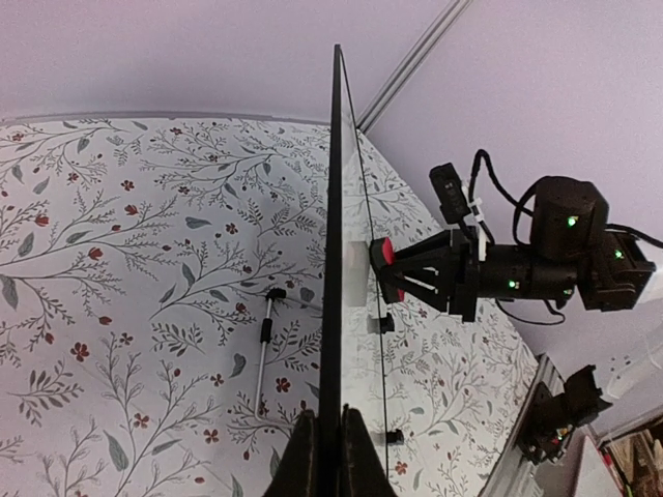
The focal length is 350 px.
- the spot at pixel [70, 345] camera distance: 24.0 cm
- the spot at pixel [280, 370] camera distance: 34.4 cm
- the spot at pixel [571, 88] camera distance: 55.9 cm
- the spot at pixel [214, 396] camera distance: 29.0 cm
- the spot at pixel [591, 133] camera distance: 55.4 cm
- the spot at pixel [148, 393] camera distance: 25.7 cm
